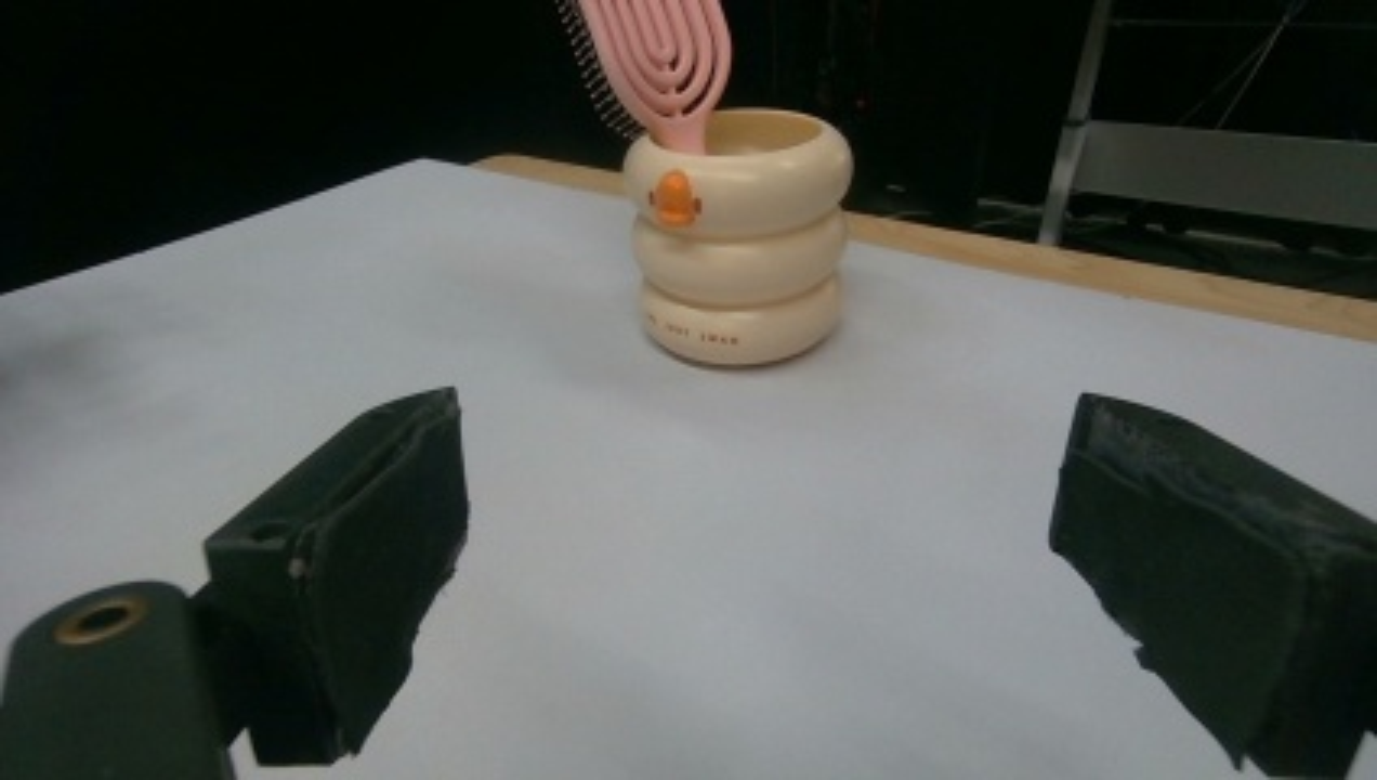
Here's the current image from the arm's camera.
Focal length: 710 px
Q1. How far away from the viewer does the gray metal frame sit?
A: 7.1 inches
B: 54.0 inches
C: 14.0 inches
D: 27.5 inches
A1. B

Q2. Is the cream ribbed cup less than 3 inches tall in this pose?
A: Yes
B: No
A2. B

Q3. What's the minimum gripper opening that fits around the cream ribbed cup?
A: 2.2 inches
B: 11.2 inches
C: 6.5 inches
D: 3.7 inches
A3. D

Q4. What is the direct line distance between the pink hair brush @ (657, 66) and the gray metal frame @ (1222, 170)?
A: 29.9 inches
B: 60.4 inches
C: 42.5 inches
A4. B

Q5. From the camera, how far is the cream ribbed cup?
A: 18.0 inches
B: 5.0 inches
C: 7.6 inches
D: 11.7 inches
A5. D

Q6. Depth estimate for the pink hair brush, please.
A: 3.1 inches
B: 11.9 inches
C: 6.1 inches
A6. B

